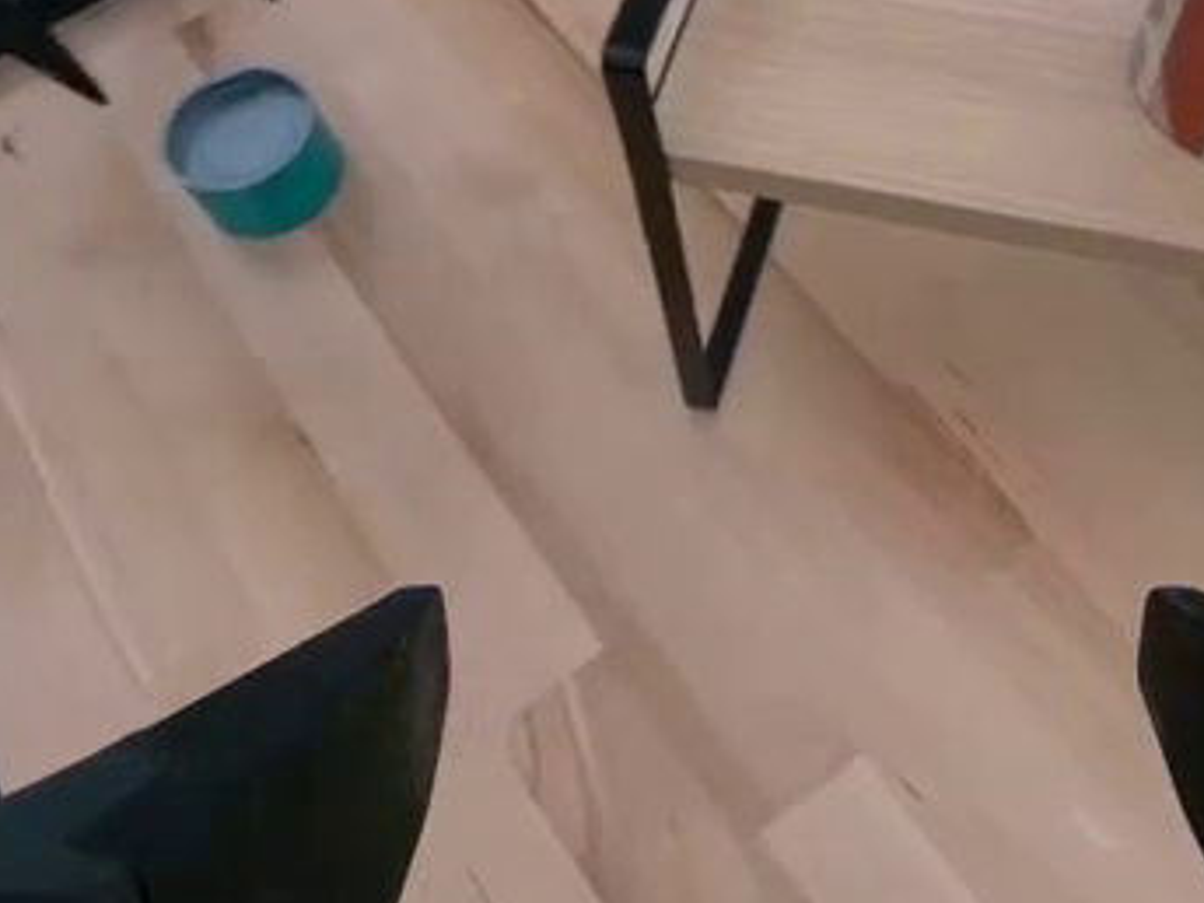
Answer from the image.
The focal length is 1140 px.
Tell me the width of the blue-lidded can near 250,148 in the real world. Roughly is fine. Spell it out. seven centimetres
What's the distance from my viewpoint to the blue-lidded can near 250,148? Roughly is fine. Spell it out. forty-six centimetres
